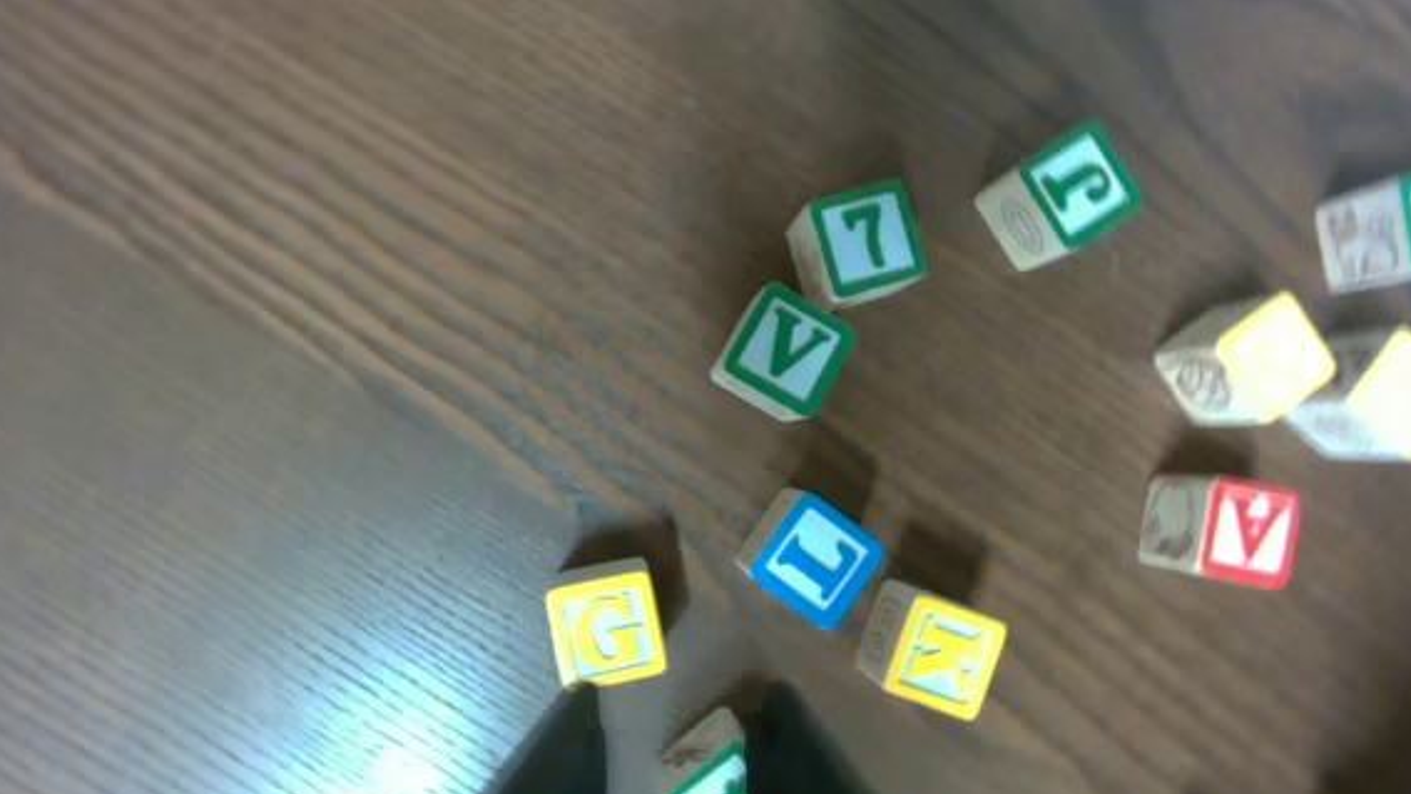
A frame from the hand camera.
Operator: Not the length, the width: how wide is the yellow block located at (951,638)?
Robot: 2.9 centimeters
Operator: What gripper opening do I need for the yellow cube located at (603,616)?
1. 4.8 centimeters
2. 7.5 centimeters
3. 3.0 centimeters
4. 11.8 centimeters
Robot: 3
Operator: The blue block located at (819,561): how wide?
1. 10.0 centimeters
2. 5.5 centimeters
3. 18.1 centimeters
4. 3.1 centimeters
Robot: 4
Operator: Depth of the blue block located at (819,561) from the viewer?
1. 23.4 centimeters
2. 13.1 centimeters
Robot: 1
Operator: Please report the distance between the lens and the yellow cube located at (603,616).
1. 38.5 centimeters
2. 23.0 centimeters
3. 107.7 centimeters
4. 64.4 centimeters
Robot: 2
